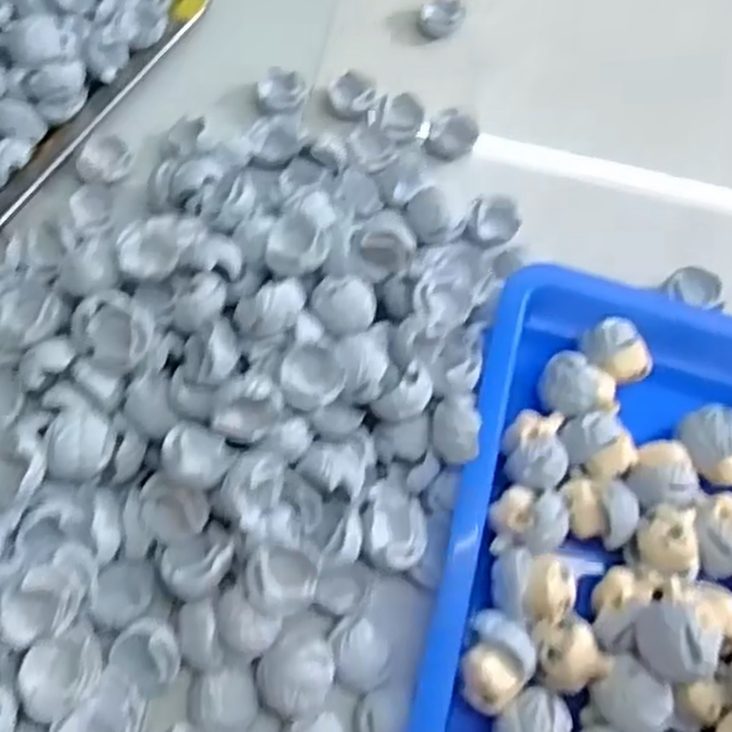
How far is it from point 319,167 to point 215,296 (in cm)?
8.9

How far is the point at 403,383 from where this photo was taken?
29.0cm

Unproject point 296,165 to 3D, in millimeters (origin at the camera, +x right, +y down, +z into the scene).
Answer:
(-32, -92, 344)

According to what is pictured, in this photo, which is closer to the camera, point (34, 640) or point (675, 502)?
point (34, 640)

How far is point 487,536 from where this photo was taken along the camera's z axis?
1.005 ft

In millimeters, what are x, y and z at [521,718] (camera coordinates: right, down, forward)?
(48, 109, 280)

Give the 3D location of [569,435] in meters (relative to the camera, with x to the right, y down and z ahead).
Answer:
(0.076, 0.023, 0.313)

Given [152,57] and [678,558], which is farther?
[152,57]

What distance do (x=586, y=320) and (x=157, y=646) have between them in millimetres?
205

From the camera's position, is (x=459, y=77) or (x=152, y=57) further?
(x=459, y=77)

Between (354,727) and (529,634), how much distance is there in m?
0.067

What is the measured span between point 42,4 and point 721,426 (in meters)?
0.336

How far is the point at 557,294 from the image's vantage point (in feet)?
1.094

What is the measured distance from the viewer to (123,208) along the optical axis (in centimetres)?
33.2

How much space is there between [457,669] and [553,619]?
0.036m

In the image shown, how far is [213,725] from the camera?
0.277 meters

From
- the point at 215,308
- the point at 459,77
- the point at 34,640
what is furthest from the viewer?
the point at 459,77

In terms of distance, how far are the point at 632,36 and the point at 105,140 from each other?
28.4 centimetres

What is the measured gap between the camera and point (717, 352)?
34.3cm

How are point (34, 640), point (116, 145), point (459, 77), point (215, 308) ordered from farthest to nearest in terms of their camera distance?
1. point (459, 77)
2. point (116, 145)
3. point (215, 308)
4. point (34, 640)

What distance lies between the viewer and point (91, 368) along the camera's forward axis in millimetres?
284

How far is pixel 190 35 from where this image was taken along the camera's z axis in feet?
1.215

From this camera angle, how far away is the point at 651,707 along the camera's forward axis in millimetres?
280
